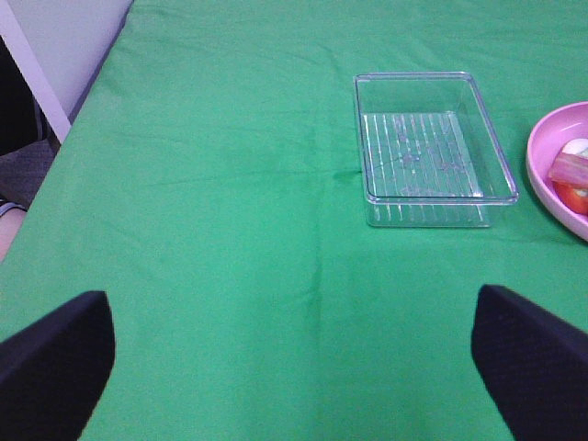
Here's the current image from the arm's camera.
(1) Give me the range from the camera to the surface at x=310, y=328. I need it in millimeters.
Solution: approx. 376 mm
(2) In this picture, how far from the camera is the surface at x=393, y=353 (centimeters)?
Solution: approx. 36.2 cm
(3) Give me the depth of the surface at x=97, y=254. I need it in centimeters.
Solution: approx. 42.5 cm
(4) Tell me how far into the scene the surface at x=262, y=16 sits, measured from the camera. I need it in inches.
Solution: approx. 27.6 in
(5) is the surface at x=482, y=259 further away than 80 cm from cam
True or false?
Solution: false
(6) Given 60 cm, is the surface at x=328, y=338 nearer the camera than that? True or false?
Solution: true
